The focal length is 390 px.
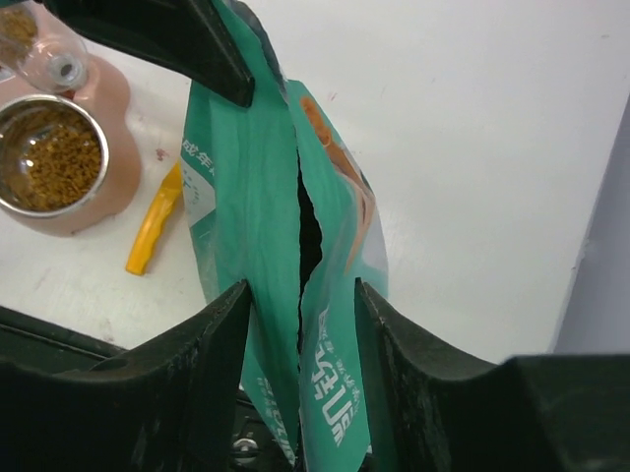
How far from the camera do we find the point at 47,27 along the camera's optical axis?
39.0 centimetres

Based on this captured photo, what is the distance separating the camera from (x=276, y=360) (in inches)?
5.72

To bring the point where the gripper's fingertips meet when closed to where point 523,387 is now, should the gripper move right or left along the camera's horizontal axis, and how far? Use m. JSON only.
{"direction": "right", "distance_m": 0.025}

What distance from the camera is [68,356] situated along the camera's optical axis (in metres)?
0.450

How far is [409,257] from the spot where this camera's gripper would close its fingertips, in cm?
37.5

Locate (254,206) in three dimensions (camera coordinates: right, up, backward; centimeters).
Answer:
(-2.4, 1.2, -14.7)

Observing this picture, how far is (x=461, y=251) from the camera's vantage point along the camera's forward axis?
1.678 feet

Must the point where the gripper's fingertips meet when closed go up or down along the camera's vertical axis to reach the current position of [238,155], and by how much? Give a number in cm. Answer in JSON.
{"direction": "up", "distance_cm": 5.2}

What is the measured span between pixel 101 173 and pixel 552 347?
2.024ft

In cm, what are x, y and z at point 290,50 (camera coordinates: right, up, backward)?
(-3.5, 24.1, -49.4)

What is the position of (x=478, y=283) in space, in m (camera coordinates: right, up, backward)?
(0.215, -0.061, -0.513)

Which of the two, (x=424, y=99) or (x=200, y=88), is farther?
(x=424, y=99)

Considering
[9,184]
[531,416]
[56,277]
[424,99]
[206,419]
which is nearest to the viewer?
[531,416]

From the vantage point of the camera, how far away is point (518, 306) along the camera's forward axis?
1.701 feet

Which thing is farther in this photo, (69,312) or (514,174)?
(514,174)

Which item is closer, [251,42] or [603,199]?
[251,42]

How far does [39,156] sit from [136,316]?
21.3 centimetres

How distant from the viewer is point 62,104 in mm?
412

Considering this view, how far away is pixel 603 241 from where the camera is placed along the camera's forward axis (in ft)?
1.770

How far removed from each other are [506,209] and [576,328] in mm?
199

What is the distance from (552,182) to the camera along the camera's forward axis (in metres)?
0.531

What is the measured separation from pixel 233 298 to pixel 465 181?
0.461 m

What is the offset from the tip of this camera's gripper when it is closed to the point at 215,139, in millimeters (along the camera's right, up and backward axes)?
(-36, 60, -8)

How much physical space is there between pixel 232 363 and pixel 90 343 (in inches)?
16.77

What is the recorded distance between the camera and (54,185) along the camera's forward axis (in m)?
0.430

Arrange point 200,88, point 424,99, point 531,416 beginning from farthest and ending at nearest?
point 424,99 > point 200,88 > point 531,416

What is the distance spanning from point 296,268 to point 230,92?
0.070m
